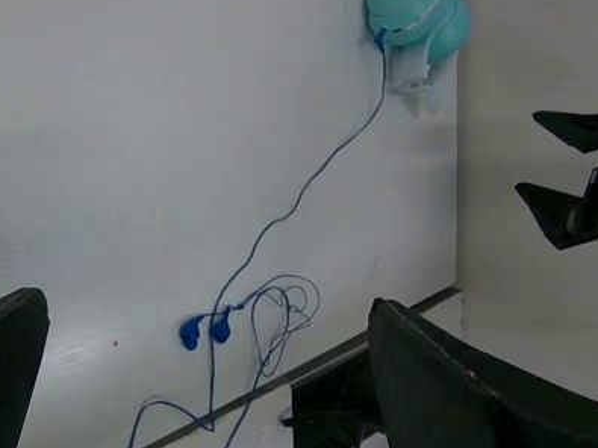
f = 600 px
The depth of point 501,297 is 34.8 inches.
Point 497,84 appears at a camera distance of 33.3 inches.
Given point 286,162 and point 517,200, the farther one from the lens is point 517,200.
